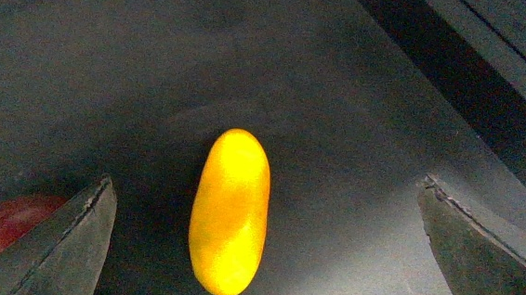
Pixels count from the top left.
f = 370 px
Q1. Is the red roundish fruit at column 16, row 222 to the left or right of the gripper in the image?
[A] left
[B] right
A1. A

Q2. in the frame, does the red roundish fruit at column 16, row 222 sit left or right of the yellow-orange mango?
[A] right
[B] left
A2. B

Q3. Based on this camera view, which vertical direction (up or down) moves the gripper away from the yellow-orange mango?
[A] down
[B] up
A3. B

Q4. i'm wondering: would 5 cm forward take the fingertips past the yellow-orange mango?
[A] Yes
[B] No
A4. B

